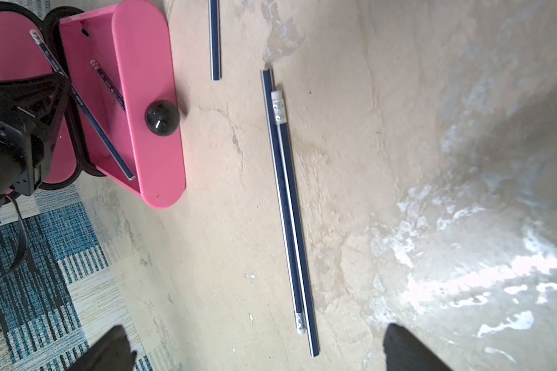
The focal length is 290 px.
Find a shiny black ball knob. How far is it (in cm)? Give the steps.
Pixel: (161, 112)
Opposite edges: (145, 118), (179, 118)
Apparent size = 179 − 145 = 34 px
Real size ≈ 3.0 cm
Depth = focal length × real size ÷ apparent size = 290 × 3.0 ÷ 34 = 25.6 cm
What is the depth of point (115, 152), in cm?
35.4
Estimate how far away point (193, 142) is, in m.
0.283
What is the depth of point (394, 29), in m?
0.129
